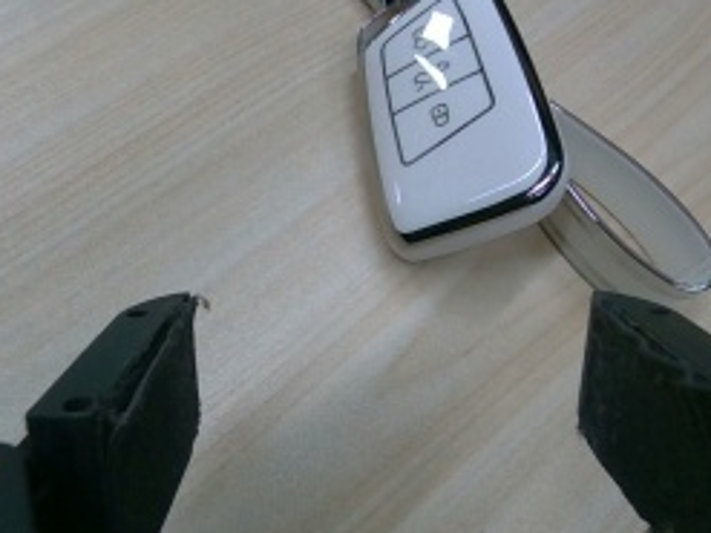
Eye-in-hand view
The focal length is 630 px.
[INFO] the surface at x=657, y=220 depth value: 0.15 m
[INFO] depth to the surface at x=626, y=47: 0.18 m
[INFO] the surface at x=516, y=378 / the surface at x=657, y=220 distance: 0.06 m
